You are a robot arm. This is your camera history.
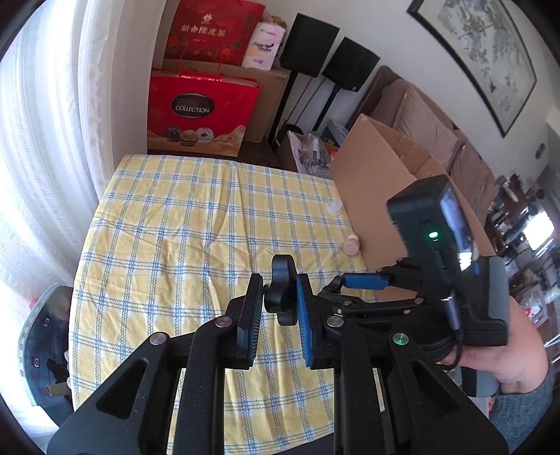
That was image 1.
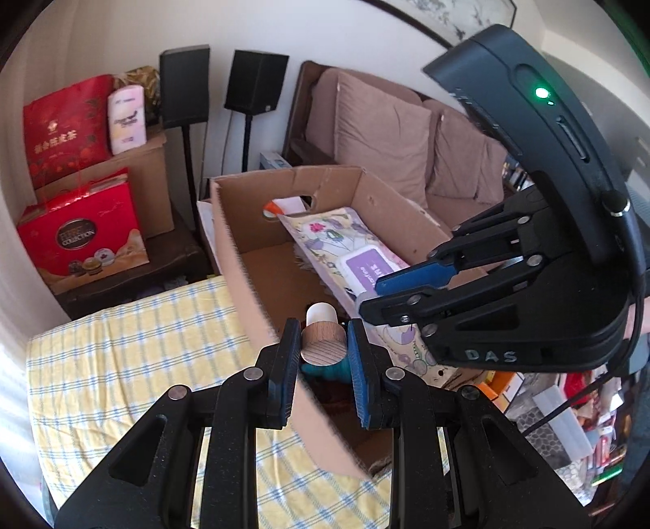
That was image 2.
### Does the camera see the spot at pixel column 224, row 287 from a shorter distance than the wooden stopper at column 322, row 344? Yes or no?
No.

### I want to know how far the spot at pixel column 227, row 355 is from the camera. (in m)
Approx. 0.277 meters.

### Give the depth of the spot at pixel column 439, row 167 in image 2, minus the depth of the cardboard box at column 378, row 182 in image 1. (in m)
0.880 meters.

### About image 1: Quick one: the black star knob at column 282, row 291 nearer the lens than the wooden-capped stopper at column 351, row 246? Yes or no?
Yes.

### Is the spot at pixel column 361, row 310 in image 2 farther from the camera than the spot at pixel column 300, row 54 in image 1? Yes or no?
No.

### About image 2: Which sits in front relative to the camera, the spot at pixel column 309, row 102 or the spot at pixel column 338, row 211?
The spot at pixel column 338, row 211.

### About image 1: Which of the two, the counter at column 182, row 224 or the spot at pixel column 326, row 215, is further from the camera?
The spot at pixel column 326, row 215.

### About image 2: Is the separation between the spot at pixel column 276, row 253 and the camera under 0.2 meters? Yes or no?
No.

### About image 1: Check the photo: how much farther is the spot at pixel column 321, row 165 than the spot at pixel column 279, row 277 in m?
Approx. 0.563 meters.

